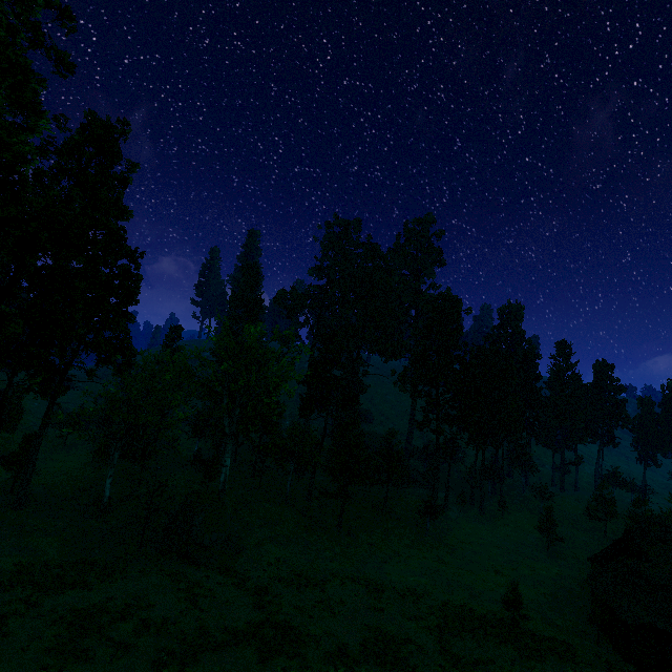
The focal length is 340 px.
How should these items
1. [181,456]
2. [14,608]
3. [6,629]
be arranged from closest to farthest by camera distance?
[6,629], [14,608], [181,456]

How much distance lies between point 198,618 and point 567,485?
3342 inches

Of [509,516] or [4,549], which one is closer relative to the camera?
[4,549]

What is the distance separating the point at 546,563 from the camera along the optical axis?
137ft

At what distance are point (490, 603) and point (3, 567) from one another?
40.8 m

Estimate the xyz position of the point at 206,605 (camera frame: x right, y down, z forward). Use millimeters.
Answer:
(-9317, 19350, 24141)

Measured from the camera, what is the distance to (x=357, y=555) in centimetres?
3728

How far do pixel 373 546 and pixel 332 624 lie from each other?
1577 cm

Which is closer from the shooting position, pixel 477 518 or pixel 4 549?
pixel 4 549

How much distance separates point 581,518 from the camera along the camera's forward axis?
62.6m

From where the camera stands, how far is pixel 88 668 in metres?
17.3

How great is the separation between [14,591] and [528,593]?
43.8 m

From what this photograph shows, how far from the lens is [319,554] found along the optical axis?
35.9 m

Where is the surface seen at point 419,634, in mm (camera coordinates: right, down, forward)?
(6339, 22685, 25516)

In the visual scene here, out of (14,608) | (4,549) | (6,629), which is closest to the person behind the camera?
(6,629)

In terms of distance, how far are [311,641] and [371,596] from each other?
8949 millimetres

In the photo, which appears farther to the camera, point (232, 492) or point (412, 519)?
point (412, 519)

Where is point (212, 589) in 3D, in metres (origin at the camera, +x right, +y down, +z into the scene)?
(-9.58, 19.69, 26.09)

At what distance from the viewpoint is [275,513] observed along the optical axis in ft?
134

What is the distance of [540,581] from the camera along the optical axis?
1447 inches

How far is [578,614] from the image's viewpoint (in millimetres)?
32094

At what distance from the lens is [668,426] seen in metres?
78.9

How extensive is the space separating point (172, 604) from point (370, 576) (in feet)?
60.1
